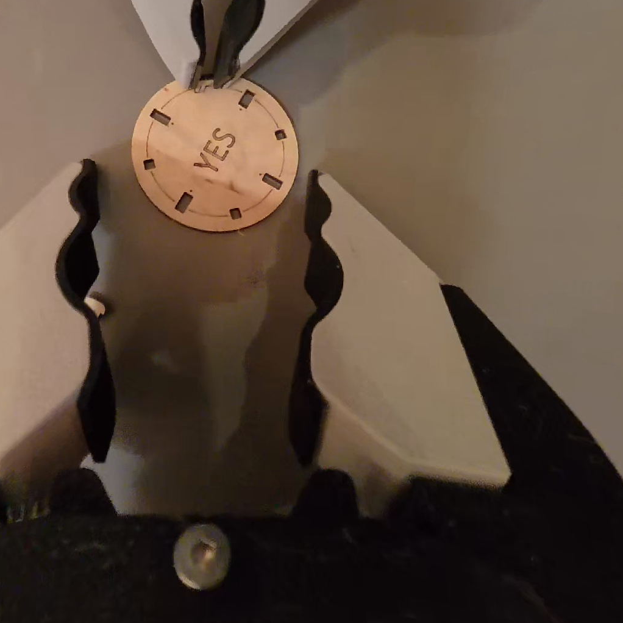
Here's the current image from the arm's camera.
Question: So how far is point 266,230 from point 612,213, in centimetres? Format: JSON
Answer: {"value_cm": 12}

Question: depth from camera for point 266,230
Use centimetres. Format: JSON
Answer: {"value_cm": 15}

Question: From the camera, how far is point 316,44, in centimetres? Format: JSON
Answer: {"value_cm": 16}

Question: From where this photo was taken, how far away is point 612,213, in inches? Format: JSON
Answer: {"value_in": 8}

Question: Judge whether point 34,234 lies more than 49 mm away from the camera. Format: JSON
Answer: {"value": true}

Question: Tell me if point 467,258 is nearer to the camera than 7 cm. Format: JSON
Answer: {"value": false}

